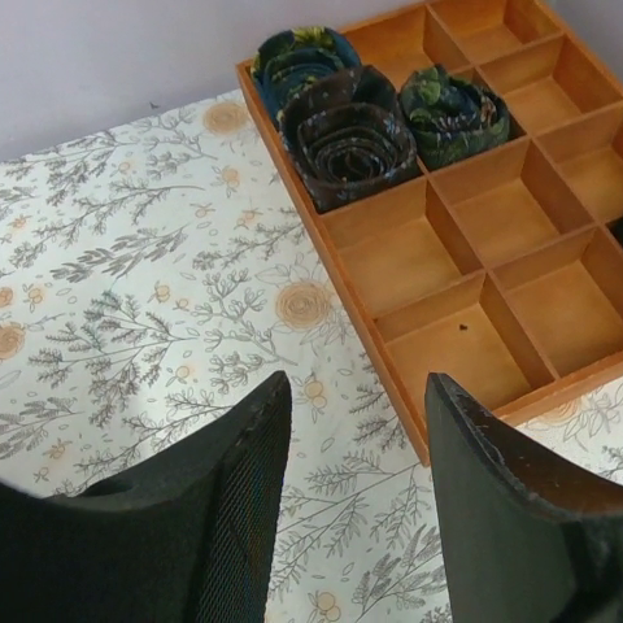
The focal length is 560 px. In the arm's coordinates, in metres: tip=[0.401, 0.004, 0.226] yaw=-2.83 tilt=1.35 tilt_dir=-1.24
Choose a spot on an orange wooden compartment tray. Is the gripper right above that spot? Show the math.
Orange wooden compartment tray: at (469, 297)
Going straight down, the gripper lands at: (384, 509)
Gap right in the image ≈ 0.061 m
Gap up in the image ≈ 0.136 m
Image right, in the arm's axes = (cos(yaw), sin(yaw)) = (cos(-2.83), sin(-2.83)) = (-0.952, -0.307)
Image up, in the arm's axes = (-sin(yaw), cos(yaw)) = (0.307, -0.952)
Move = gap right · image right + gap up · image up = 0.061 · (-0.952, -0.307) + 0.136 · (0.307, -0.952) = (-0.016, -0.148) m
New position = tip + move = (0.401, 0.004) + (-0.016, -0.148) = (0.385, -0.144) m
Length of the move = √((-0.016)² + (-0.148)²) = 0.149 m
Lined up (within 0.02 m)? 0.149 ≥ 0.02, so no
